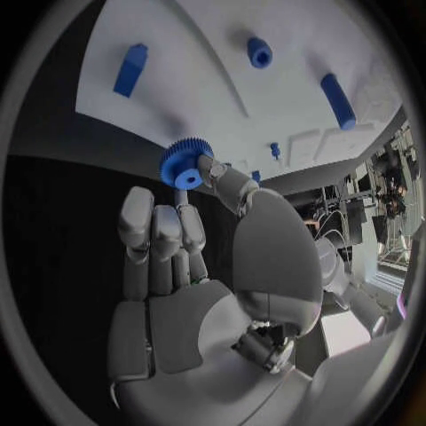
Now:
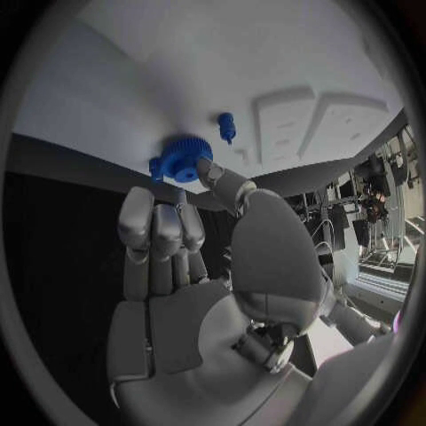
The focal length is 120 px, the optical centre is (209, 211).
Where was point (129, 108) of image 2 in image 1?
[228, 137]
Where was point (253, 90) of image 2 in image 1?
[289, 134]
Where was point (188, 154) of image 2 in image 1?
moved
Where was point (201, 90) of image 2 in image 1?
[267, 134]
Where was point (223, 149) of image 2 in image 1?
[267, 159]
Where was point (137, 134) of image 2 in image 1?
[223, 150]
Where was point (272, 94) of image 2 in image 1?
[298, 134]
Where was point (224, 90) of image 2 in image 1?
[277, 135]
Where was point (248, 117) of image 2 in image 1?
[285, 144]
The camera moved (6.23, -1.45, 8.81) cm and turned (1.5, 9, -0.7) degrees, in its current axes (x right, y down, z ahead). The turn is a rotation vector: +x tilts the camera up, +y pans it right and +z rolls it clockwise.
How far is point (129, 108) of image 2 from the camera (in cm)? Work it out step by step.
Match in image 1: (228, 137)
Lens distortion: too large to triangulate
Depth ~ 6.4 cm
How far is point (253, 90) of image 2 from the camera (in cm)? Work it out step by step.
Match in image 1: (289, 134)
Lens distortion: too large to triangulate
Depth ~ 6.6 cm
